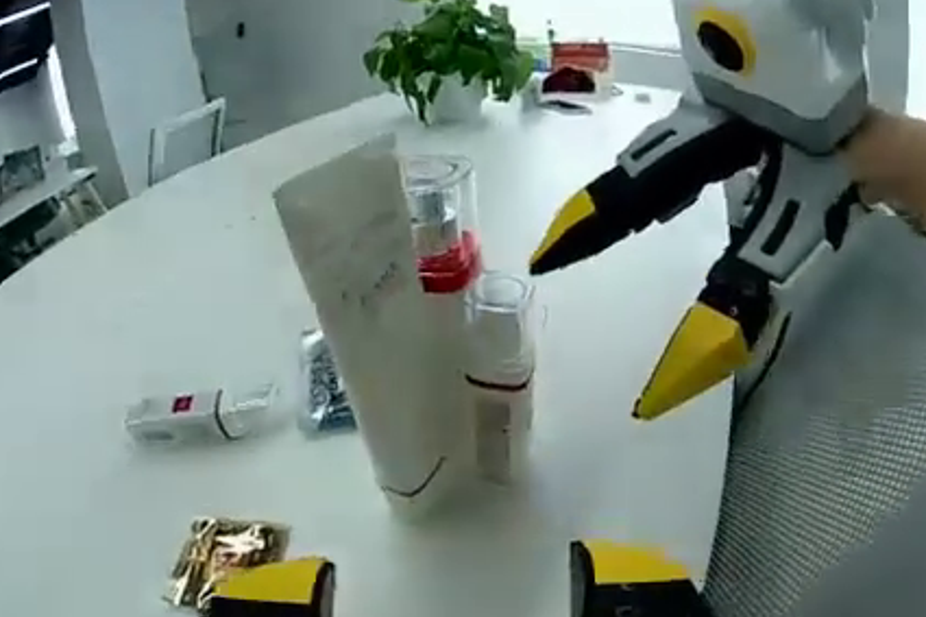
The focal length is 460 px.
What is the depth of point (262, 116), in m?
2.943
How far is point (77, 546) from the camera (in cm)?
21.9
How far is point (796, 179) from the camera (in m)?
0.126
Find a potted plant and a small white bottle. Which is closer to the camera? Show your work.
Potted plant: pixel (460, 55), depth: about 84.1 cm
Small white bottle: pixel (500, 358), depth: about 19.0 cm
Depths: 19.0 < 84.1
Closer: small white bottle
